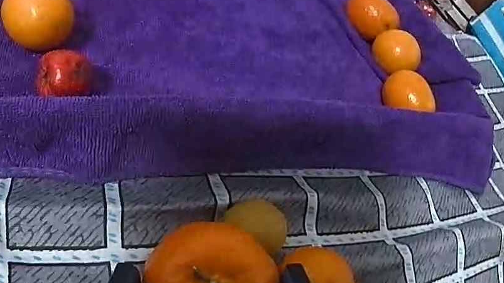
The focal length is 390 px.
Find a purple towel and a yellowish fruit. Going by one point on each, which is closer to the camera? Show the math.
Purple towel: at (223, 47), depth ≈ 20.5 cm
Yellowish fruit: at (258, 217), depth ≈ 14.0 cm
Depths: 14.0 < 20.5
Closer: yellowish fruit
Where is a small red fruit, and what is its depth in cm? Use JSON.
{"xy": [63, 69], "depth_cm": 13.9}
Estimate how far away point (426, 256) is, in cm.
16.6
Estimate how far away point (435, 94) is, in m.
0.24
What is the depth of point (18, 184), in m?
0.13
